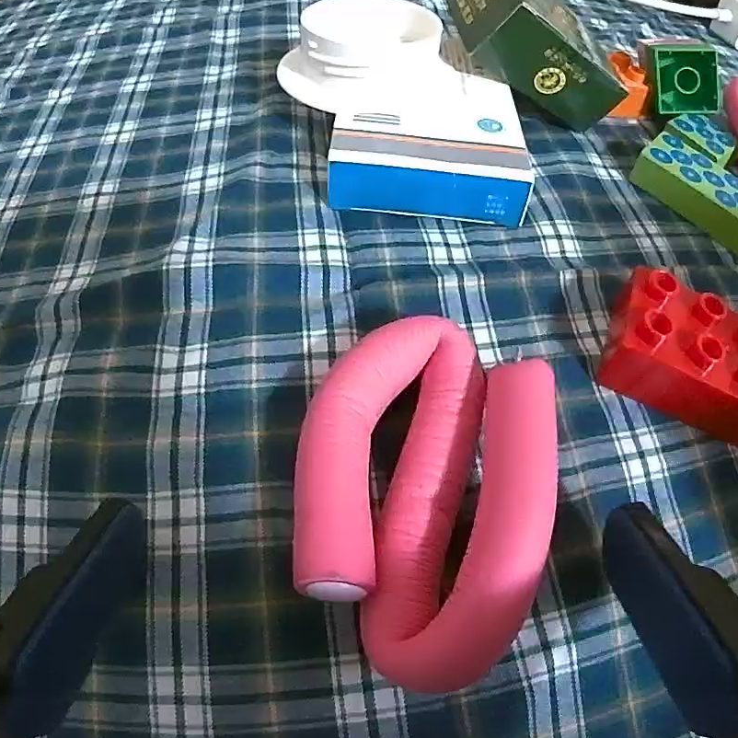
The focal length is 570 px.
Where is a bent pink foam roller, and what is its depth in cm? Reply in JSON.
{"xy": [426, 500], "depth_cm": 10.7}
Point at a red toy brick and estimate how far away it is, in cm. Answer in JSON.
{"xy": [707, 375], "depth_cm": 12.8}
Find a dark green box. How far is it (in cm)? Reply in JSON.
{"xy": [532, 40], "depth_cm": 17.8}
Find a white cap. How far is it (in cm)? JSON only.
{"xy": [366, 53], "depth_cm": 16.7}
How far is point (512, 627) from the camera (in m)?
0.088
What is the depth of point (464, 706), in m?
0.096
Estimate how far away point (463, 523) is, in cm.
11.7
